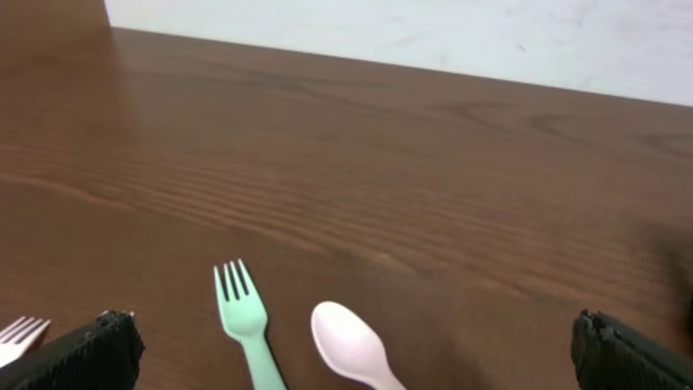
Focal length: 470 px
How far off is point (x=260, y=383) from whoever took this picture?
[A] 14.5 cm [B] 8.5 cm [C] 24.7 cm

[C] 24.7 cm

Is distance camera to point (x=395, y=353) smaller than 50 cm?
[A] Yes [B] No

[A] Yes

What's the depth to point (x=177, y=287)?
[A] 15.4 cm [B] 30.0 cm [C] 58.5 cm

[B] 30.0 cm

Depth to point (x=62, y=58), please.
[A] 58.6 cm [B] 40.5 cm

[A] 58.6 cm

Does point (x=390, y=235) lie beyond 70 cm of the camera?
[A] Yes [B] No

[B] No

